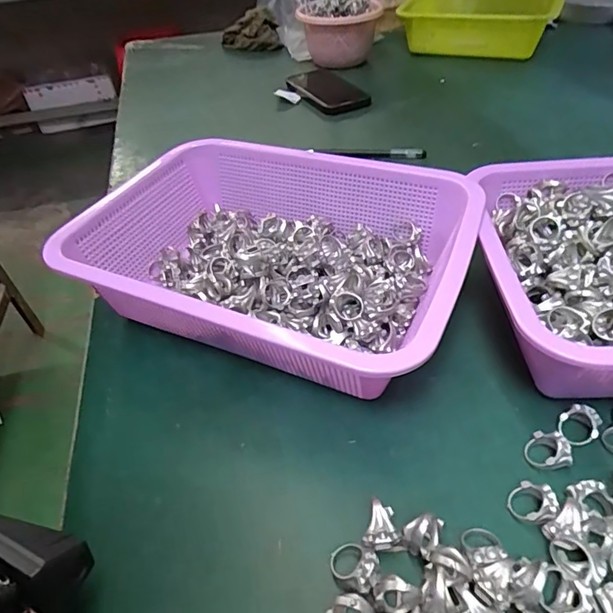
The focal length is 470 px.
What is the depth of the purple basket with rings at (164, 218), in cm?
39.7
